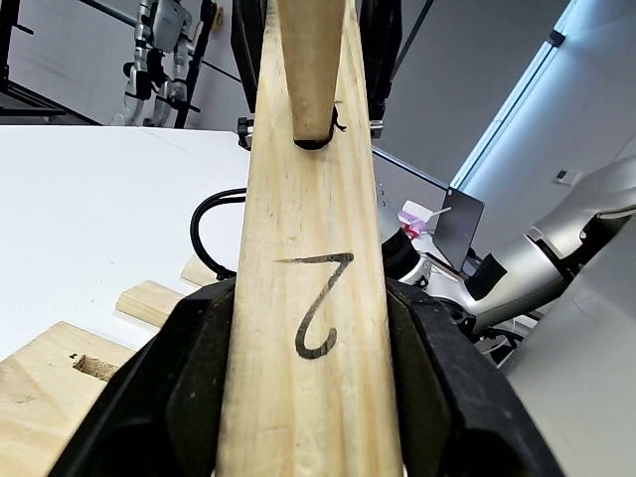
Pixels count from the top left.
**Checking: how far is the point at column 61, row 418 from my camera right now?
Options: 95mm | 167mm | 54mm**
167mm

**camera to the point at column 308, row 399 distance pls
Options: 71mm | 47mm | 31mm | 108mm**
71mm

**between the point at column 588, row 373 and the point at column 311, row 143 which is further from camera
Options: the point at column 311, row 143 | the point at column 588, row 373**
the point at column 588, row 373

